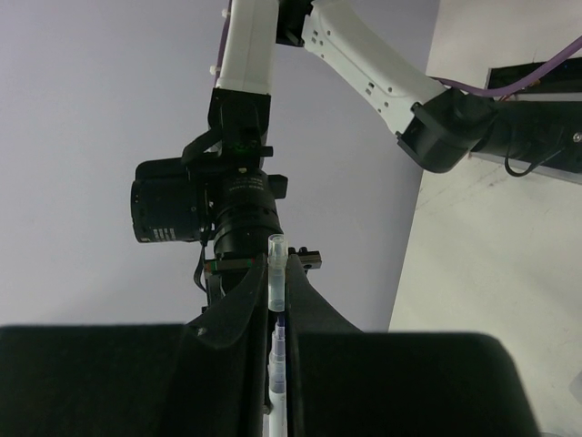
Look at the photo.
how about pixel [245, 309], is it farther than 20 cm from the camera No
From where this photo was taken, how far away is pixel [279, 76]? 65.3 cm
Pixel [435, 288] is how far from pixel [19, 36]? 81.7 cm
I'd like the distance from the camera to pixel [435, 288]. 62.4 cm
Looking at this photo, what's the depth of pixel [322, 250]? 77.2 cm
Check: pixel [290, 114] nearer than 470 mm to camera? No
